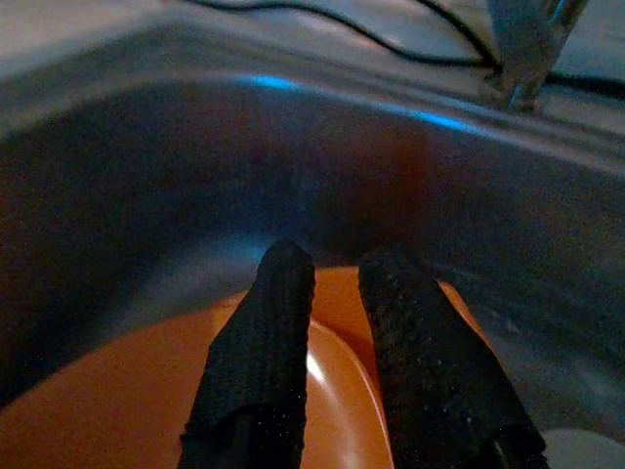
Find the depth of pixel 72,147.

It's roughly 22 centimeters from the lens.

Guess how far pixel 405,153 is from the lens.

27 centimeters, roughly.

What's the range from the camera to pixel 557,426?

Looks like 28 centimeters.

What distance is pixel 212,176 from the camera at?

30 centimeters from the camera.

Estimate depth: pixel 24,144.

Its depth is about 20 centimeters.

